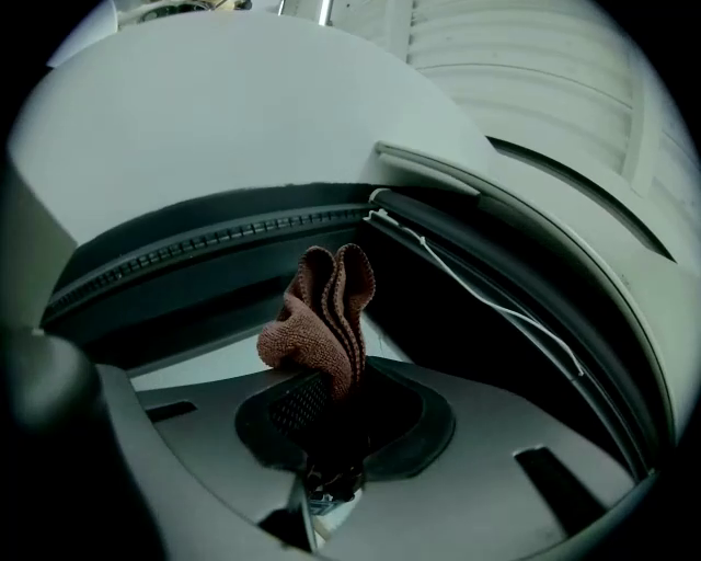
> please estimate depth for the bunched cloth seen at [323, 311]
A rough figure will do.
9cm
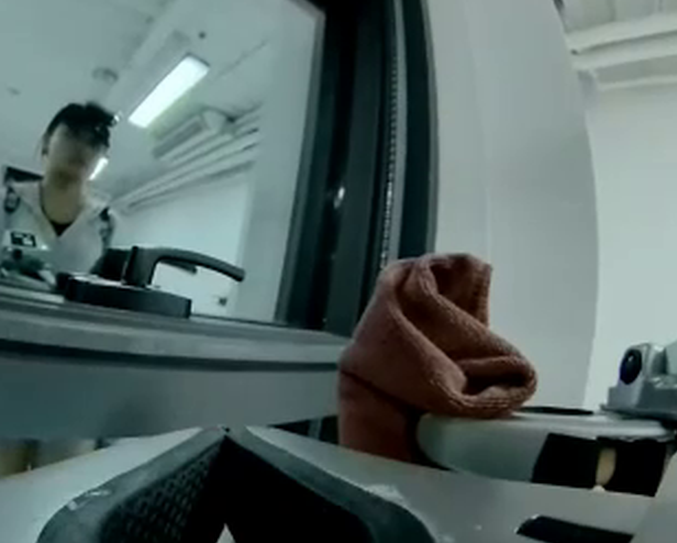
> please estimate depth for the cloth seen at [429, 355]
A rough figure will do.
13cm
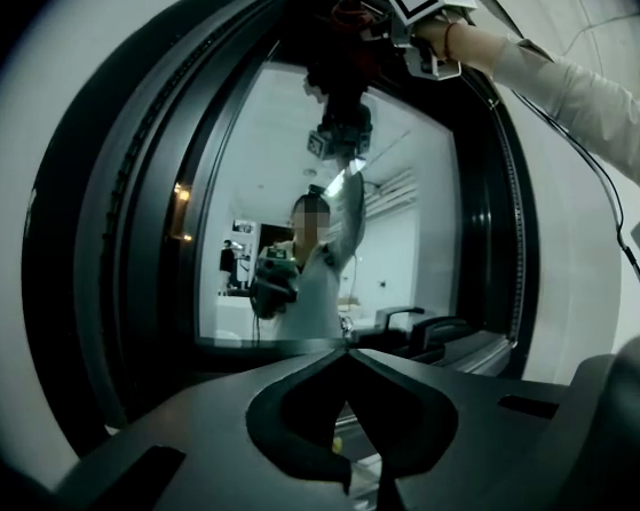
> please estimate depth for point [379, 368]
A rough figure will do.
7cm
